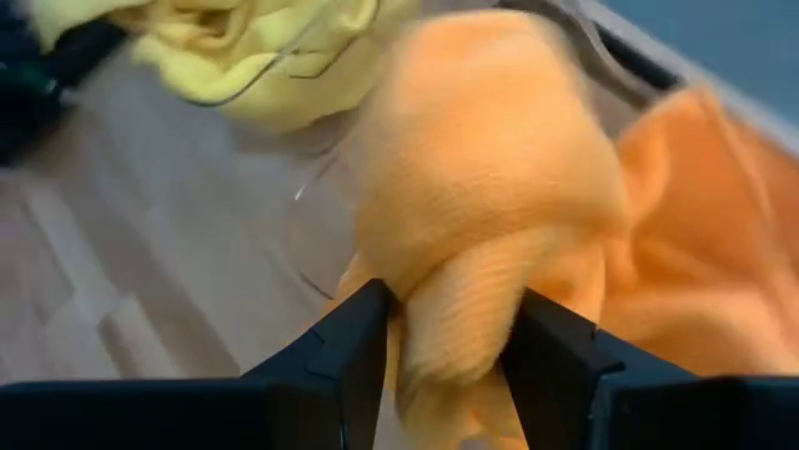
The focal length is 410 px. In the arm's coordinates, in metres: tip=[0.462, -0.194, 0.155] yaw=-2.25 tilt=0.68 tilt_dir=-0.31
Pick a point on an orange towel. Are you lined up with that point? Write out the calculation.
Orange towel: at (639, 226)
Spot straight below the gripper: (445, 295)
Offset right in the image ~ 0.079 m
Offset up in the image ~ 0.045 m
Image right, in the arm's axes = (cos(yaw), sin(yaw)) = (cos(-2.25), sin(-2.25)) = (-0.628, -0.778)
Image up, in the arm's axes = (-sin(yaw), cos(yaw)) = (0.778, -0.628)
Move = offset right * image right + offset up * image up = 0.079 * (-0.628, -0.778) + 0.045 * (0.778, -0.628) = (-0.015, -0.090) m
Target = tip + move = (0.462, -0.194) + (-0.015, -0.090) = (0.447, -0.284) m
Distance to move = sqrt((-0.015)**2 + (-0.090)**2) = 0.091 m
Lined up (within 0.02 m)? 0.091 >= 0.02, so no
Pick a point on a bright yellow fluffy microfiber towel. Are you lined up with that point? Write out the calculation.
Bright yellow fluffy microfiber towel: at (212, 39)
Spot straight below the gripper: (445, 295)
Offset right in the image ~ -0.160 m
Offset up in the image ~ 0.170 m
Image right, in the arm's axes = (cos(yaw), sin(yaw)) = (cos(-2.25), sin(-2.25)) = (-0.628, -0.778)
Image up, in the arm's axes = (-sin(yaw), cos(yaw)) = (0.778, -0.628)
Move = offset right * image right + offset up * image up = -0.160 * (-0.628, -0.778) + 0.170 * (0.778, -0.628) = (0.233, 0.018) m
Target = tip + move = (0.462, -0.194) + (0.233, 0.018) = (0.695, -0.176) m
Distance to move = sqrt(0.233**2 + 0.018**2) = 0.234 m
Lined up (within 0.02 m)? 0.234 >= 0.02, so no
